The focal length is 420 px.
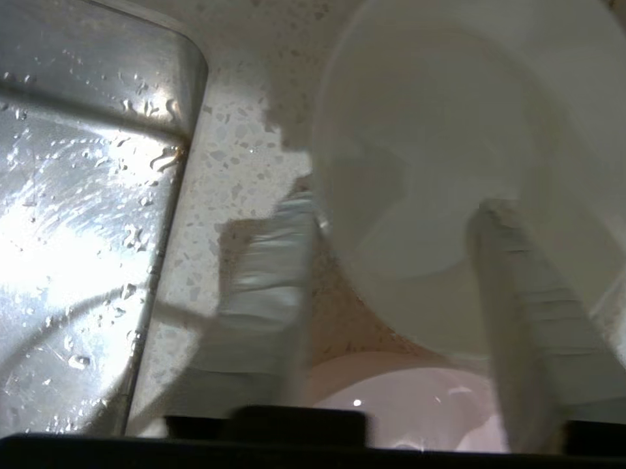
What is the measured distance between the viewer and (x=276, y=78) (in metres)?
0.171

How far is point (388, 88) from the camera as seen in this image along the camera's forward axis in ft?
0.568

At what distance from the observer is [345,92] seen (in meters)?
0.171

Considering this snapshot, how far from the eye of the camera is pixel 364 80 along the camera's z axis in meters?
0.172

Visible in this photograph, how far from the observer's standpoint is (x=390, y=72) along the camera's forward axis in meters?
0.173

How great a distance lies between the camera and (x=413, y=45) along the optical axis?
6.77 inches

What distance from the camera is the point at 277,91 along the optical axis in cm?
17.1

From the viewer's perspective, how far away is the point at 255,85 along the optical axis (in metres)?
0.168

